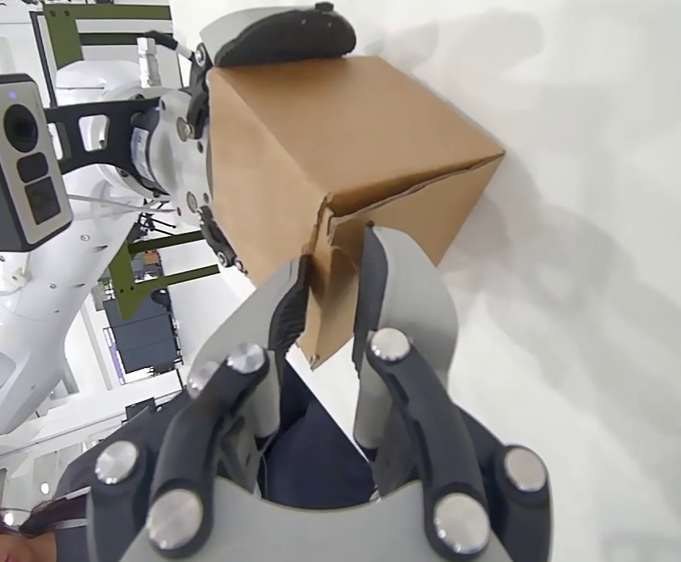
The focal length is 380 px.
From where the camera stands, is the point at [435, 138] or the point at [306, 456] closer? The point at [435, 138].
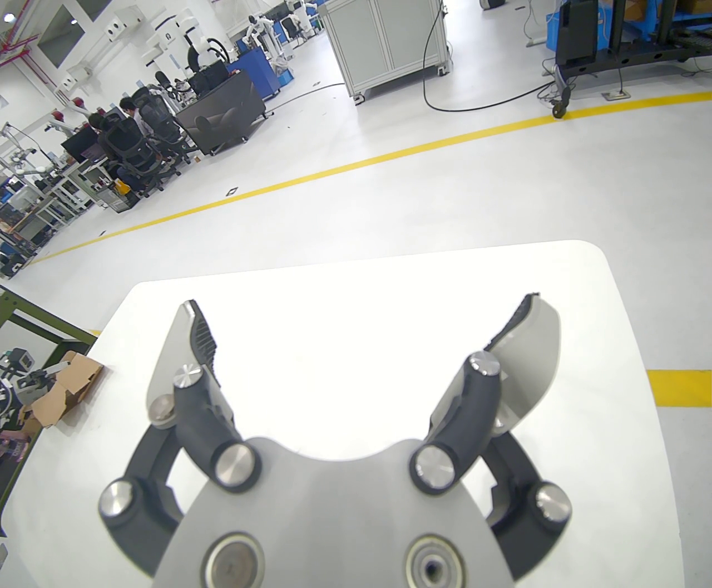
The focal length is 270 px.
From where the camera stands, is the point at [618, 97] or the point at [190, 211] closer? The point at [618, 97].
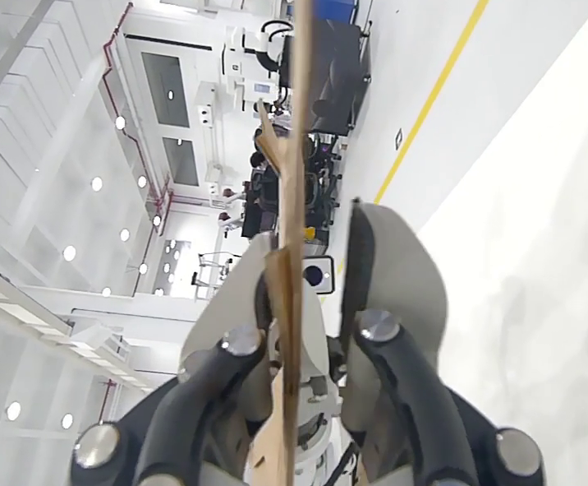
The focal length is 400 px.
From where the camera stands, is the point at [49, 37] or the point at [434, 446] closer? The point at [434, 446].
